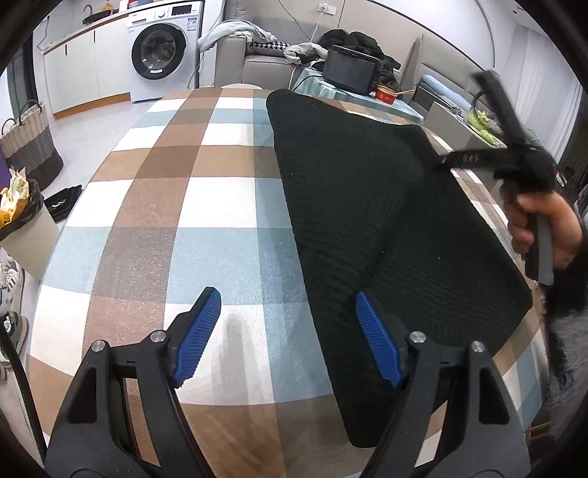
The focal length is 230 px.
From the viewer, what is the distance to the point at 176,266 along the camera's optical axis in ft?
0.515

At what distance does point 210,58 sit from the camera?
52.10 inches

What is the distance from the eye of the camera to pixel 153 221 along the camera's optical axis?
0.179 m

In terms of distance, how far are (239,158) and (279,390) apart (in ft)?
0.779

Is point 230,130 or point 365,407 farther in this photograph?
point 230,130

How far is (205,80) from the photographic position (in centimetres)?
157.8

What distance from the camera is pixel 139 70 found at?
127.2cm

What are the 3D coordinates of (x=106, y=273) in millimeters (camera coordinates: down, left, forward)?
(32, 146, 139)

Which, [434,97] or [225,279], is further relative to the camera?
[434,97]

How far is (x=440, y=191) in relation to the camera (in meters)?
0.251

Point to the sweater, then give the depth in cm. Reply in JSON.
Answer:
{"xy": [375, 206], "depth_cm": 20.2}

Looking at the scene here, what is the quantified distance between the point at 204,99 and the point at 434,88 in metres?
3.137

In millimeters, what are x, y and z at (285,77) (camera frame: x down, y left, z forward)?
(-1185, 7, 1431)

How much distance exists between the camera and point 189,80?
1.525m

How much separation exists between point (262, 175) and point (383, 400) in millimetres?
233

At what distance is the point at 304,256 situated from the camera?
15.9cm

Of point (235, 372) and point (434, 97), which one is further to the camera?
point (434, 97)

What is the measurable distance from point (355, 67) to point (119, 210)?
1199 millimetres
